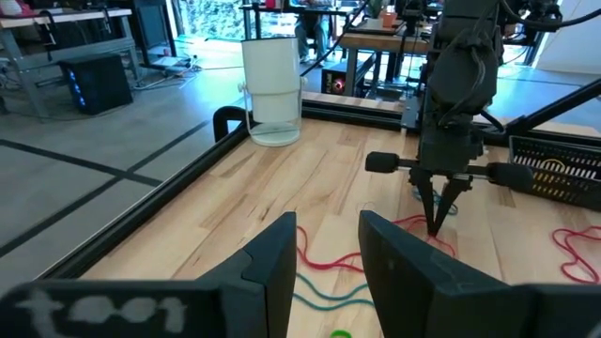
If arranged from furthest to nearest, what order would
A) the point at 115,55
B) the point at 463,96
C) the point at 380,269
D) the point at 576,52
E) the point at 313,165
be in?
1. the point at 576,52
2. the point at 115,55
3. the point at 313,165
4. the point at 463,96
5. the point at 380,269

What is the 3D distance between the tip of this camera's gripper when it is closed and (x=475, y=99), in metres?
0.265

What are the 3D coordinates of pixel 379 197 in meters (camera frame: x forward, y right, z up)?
(0.470, 0.119, -0.039)

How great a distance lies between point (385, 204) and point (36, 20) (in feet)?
11.005

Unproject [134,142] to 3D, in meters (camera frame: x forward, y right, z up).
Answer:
(2.433, -1.348, 0.240)

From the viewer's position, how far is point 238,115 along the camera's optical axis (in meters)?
0.652

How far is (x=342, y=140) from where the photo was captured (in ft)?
2.087

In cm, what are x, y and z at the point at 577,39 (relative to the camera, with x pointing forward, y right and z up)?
(379.6, 346.9, 166.4)

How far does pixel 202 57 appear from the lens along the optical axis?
14.630ft

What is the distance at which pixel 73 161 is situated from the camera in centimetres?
216.2

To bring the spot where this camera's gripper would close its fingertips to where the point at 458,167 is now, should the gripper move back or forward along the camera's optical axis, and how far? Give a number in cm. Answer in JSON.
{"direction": "forward", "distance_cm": 23.0}

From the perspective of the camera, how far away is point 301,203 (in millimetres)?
457

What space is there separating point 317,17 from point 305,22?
19.7cm

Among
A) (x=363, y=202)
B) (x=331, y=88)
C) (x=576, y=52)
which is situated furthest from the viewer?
(x=576, y=52)

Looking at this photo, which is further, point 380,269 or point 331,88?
point 331,88

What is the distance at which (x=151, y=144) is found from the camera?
2.404m

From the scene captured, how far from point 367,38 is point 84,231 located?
1.909 m

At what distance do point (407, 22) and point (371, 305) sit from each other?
1987 mm

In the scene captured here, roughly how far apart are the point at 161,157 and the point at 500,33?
2.267 metres

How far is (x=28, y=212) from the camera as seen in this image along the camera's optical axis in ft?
5.522

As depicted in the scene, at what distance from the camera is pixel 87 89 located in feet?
9.247

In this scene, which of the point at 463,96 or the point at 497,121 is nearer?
the point at 463,96

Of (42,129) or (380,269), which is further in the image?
(42,129)

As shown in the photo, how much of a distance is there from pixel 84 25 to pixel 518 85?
478.0 cm

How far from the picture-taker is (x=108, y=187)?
6.210ft

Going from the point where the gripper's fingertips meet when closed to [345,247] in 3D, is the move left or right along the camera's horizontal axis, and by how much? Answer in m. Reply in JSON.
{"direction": "right", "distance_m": 0.043}

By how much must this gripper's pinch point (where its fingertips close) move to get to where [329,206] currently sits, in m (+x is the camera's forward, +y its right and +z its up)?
(0.341, 0.029, -0.031)
